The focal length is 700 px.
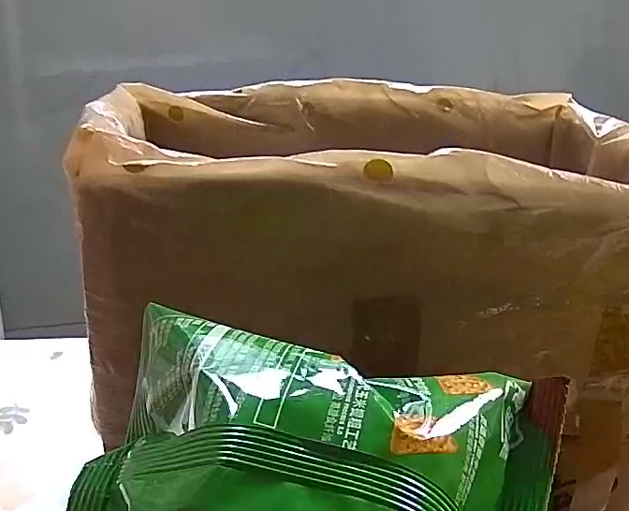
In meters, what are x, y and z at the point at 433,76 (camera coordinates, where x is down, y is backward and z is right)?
(-0.424, -1.588, 0.278)

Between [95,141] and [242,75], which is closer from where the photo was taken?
[95,141]

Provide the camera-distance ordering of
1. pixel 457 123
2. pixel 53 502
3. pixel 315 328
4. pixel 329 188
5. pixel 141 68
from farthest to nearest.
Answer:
pixel 141 68
pixel 457 123
pixel 53 502
pixel 315 328
pixel 329 188

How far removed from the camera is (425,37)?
1.547m

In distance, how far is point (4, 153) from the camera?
1.392 m

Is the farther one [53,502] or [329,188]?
[53,502]

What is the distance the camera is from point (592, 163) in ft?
1.325

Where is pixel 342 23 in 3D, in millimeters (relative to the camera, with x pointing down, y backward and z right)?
(-513, -1487, 65)

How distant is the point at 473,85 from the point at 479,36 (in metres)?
0.123

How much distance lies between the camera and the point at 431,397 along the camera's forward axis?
143mm

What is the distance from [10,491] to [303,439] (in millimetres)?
338

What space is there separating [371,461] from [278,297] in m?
0.155

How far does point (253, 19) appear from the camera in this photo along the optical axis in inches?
56.58

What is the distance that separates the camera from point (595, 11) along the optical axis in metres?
1.612

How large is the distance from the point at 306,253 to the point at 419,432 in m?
0.143

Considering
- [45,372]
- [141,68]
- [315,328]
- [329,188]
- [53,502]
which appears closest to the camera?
[329,188]

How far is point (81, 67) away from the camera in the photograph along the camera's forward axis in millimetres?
1378

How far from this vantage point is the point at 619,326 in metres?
0.292

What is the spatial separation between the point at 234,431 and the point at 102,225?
15.8 centimetres

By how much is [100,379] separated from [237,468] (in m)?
0.186

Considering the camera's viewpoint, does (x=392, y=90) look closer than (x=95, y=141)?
No

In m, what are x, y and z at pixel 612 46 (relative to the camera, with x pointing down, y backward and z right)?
(-0.570, -1.659, 0.771)

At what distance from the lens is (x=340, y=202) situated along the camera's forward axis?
260 millimetres
